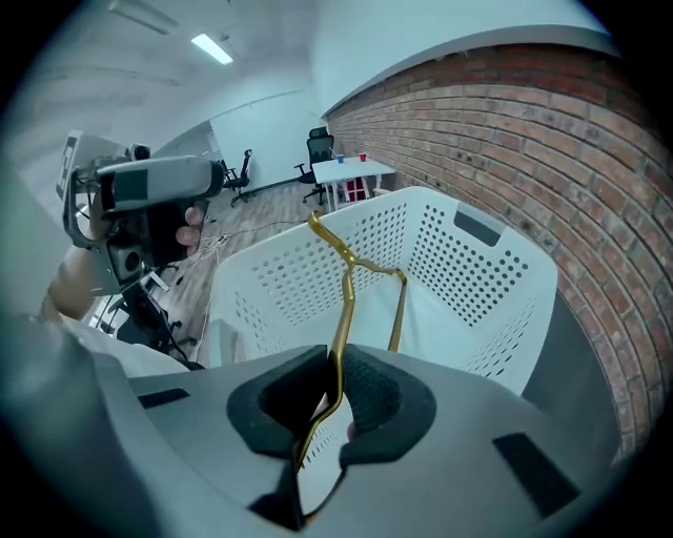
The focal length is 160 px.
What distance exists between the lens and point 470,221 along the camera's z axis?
0.642 ft

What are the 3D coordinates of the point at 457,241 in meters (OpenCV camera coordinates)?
(0.211, -0.043, 0.227)

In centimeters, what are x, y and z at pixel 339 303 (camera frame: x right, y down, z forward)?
(1.3, 7.9, 33.5)

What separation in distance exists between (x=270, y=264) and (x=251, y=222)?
2.783 m

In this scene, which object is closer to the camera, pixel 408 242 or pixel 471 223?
pixel 471 223

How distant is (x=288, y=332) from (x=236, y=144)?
446.4 centimetres

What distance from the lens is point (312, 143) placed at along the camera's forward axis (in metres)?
2.241

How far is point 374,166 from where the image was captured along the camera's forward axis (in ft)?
4.011

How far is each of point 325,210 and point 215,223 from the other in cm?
239.9

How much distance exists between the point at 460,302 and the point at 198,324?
190.8 cm

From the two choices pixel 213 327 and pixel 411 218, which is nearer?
pixel 213 327

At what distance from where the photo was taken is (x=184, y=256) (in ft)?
0.404

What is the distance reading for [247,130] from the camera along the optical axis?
267.6 cm

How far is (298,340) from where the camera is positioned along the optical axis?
0.290 m

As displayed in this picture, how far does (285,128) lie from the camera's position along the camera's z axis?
2.820m

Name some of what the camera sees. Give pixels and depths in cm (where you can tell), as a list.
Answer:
- white perforated basket (474, 274): 21.6 cm
- gold metal hanger (344, 283)

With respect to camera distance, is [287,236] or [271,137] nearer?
[287,236]

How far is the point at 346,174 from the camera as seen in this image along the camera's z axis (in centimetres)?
111.7
